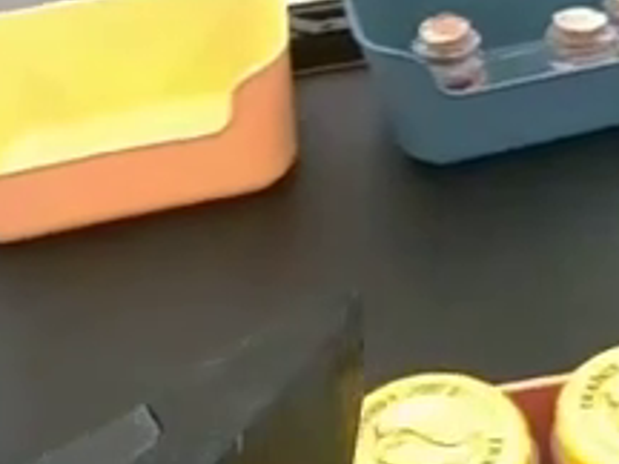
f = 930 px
(1) Tell me the distance from the camera to pixel (617,373). [millimetres] Roughly is fine.
Solution: 219 mm.
(2) Tell me the distance from the camera to pixel (606,104). [millimetres] Roughly is fine.
Solution: 475 mm.
(3) Tell me the distance from the camera to pixel (127,58). [millimetres] Roughly is fine.
Solution: 596 mm.
(4) Tell me the distance from the camera to pixel (107,302). [millimetres] Roughly is fine.
Solution: 478 mm.
(5) Tell me the distance from the camera to pixel (414,259). [millimetres] Roughly is fine.
Solution: 451 mm.
(6) Tell me the distance from the camera to pixel (230,342). [millimetres] Roughly is fine.
Solution: 433 mm.
